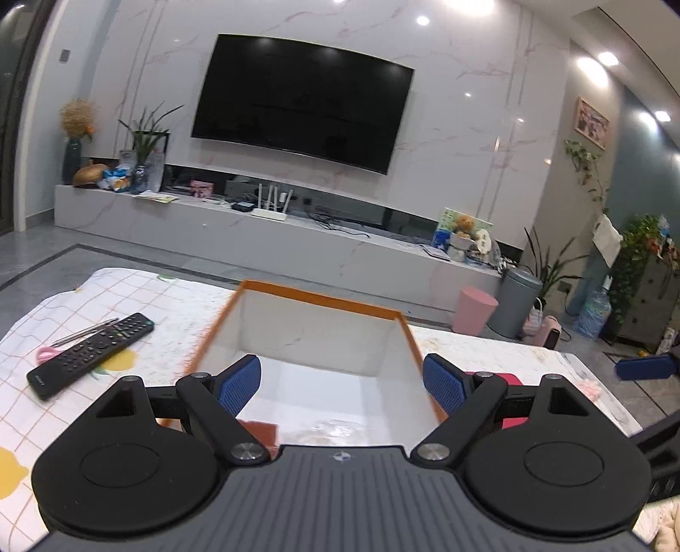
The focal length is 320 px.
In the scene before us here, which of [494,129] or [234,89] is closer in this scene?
[234,89]

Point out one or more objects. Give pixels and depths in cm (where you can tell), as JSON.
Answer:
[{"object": "remote control", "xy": [92, 354], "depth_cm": 29.8}, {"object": "orange-rimmed box", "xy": [323, 339], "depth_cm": 41.9}, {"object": "checked tablecloth", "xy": [51, 305]}]

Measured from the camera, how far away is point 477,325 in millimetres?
1516

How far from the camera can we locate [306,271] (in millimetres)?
1738

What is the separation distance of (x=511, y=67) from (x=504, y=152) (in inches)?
24.82

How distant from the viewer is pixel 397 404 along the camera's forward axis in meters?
0.338

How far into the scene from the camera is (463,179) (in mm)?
1813

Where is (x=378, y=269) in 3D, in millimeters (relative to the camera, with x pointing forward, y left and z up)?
(1747, -205, 76)

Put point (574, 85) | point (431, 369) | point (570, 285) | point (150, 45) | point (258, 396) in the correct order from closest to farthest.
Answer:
point (431, 369)
point (258, 396)
point (150, 45)
point (574, 85)
point (570, 285)

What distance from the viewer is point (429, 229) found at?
1945 millimetres

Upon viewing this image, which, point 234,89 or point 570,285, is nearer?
point 234,89

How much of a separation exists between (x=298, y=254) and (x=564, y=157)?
199.9cm

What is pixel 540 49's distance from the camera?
1.437m

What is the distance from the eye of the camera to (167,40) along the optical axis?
53.55 inches

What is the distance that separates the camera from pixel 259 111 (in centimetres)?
153.4

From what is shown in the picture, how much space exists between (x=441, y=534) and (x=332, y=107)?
5.931 feet

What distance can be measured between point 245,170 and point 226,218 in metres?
0.359

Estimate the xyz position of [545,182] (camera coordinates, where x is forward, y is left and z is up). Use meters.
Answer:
(1.813, -1.441, 0.712)
